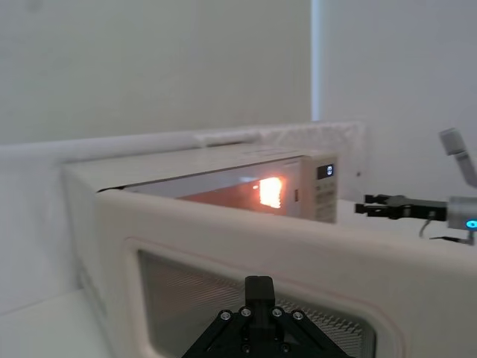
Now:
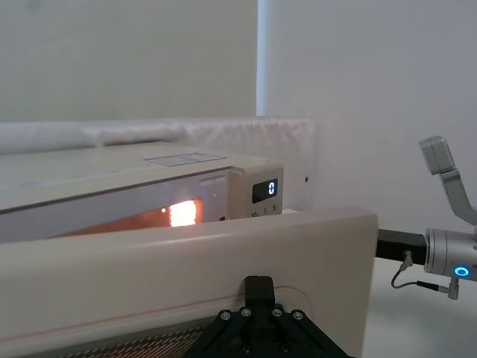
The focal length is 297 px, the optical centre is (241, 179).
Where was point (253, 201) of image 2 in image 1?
[318, 178]
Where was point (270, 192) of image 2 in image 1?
[329, 173]
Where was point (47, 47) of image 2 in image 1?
[167, 81]
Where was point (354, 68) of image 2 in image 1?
[399, 75]
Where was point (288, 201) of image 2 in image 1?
[343, 192]
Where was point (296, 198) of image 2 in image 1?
[349, 190]
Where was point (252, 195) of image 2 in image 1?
[317, 174]
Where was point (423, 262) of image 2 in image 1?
[444, 219]
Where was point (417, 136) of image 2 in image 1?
[460, 130]
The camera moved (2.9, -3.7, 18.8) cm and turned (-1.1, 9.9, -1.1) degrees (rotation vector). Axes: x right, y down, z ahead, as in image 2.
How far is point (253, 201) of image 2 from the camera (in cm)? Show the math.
Same point in image 1: (318, 178)
Lens distortion: small
Corrected for the turn = (318, 178) rotated by (1.1, -9.9, 1.1) degrees = (265, 173)
Shift in y = 173 − 201 = -28 px
Pixels from centre = 173 − 179 = -6 px
Depth = (focal length × move down − pixels from centre × move ahead) ÷ shift = (297 × (-3.7) − (-6) × 18.8) ÷ (-28) = (-1098.9 − (-112.8)) ÷ (-28) = -986.1 ÷ (-28) = 35.2 cm
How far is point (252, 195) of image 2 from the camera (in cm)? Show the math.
Same point in image 1: (317, 174)
Lens distortion: small
Corrected for the turn = (317, 174) rotated by (1.1, -9.9, 1.1) degrees = (264, 169)
Shift in y = 169 − 195 = -26 px
Pixels from centre = 169 − 179 = -10 px
Depth = (focal length × move down − pixels from centre × move ahead) ÷ shift = (297 × (-3.7) − (-10) × 18.8) ÷ (-26) = (-1098.9 − (-188)) ÷ (-26) = -910.9 ÷ (-26) = 35.0 cm
